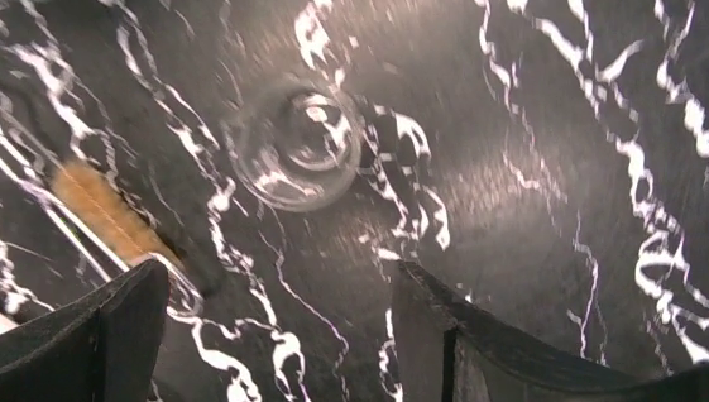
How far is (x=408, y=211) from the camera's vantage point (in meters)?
0.313

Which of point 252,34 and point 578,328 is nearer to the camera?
point 252,34

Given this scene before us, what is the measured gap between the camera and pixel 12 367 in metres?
0.072

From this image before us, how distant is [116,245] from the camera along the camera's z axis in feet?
1.022

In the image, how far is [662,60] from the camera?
287 millimetres

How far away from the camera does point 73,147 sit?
0.316 meters

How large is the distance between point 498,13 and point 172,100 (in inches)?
7.16

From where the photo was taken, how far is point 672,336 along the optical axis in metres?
0.320

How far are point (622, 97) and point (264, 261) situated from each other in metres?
0.212

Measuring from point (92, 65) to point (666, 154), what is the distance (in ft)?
1.039

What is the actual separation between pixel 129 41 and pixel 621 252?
0.297 meters

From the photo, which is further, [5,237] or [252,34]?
[5,237]

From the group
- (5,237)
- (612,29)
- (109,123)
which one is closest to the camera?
(612,29)

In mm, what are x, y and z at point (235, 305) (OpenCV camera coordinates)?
(-74, 64, 333)

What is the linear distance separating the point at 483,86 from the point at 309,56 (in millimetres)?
94

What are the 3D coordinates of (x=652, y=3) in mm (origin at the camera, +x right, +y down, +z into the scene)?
(145, -97, 282)

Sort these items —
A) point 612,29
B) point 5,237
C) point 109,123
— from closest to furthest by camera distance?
point 612,29 → point 109,123 → point 5,237

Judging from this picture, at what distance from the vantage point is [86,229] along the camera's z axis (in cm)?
31.3

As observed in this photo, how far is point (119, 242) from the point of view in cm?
31.0

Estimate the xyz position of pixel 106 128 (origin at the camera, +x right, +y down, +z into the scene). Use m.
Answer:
(-0.147, -0.043, 0.312)

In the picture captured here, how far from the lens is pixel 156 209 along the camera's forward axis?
0.322 meters

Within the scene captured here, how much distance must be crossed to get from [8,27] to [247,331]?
230mm
